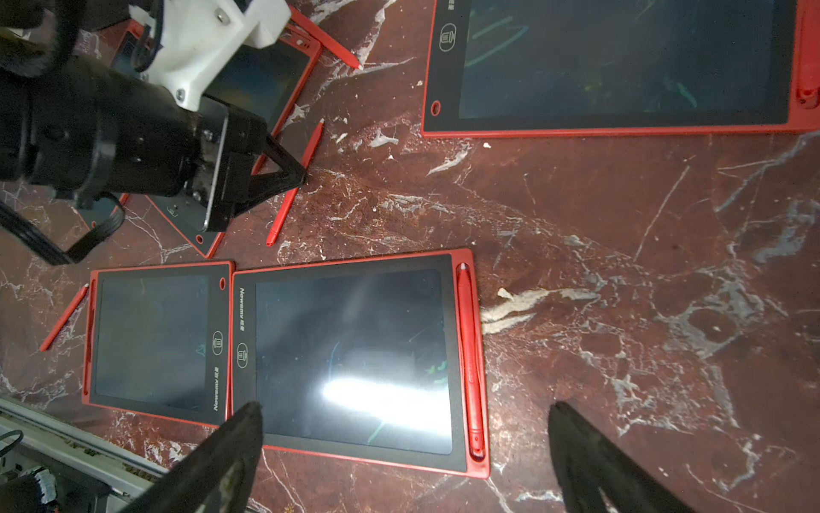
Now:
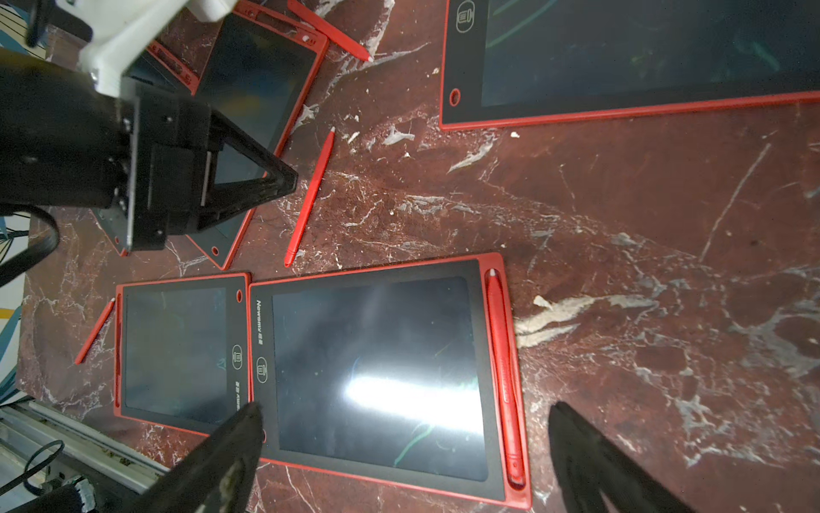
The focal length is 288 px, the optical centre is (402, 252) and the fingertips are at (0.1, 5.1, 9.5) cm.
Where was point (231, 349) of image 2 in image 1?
[211, 336]
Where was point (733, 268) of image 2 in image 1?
[659, 267]
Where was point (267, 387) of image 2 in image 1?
[247, 371]
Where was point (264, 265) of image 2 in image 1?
[249, 255]
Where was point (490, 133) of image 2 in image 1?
[465, 142]
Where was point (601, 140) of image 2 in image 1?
[558, 154]
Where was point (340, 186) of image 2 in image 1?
[327, 182]
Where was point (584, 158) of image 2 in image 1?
[544, 169]
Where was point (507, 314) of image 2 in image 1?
[474, 304]
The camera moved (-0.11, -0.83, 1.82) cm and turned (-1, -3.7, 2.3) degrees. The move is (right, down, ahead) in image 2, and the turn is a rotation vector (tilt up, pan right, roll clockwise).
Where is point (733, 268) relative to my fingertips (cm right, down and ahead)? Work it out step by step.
In image 1: (659, 267)
Lens distortion: small
With the camera's turn undone = (659, 267) rotated by (1, 3.7, -2.3) degrees = (695, 251)
Shift in x = 695 − 733 = -38 px
Pixels from centre = 695 − 402 = 293 px
Depth = (focal length × move right − pixels from centre × move ahead) / shift = (288 × (-0.11) − 293 × 1.82) / (-38) = (-31.68 − 533.26) / (-38) = -564.94 / (-38) = 14.9 cm
Right of the camera = (x − centre x) × depth / focal length = (733 − 402) × 14.9 / 288 = 17.1 cm
Down from the camera = (y − centre y) × depth / focal length = (268 − 252) × 14.9 / 288 = 0.8 cm
Offset = (right, down, depth) − fingertips = (17.1, 0.8, 14.9) − (0.1, 5.1, 9.5) = (17.0, -4.3, 5.4) cm
Between the fingers? no
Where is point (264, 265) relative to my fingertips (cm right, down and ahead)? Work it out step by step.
In image 1: (249, 255)
Lens distortion: small
With the camera's turn undone = (249, 255) rotated by (1, 3.7, -2.3) degrees = (272, 256)
Shift in y = 256 − 265 = -9 px, too small to triangulate
Estimated depth ≈ 26.5 cm
Right of the camera = (x − centre x) × depth / focal length = (264 − 402) × 26.5 / 288 = -12.7 cm
Down from the camera = (y − centre y) × depth / focal length = (265 − 252) × 26.5 / 288 = 1.2 cm
Offset = (right, down, depth) − fingertips = (-12.7, 1.2, 26.5) − (0.1, 5.1, 9.5) = (-12.8, -3.9, 17.0) cm
Between the fingers? no
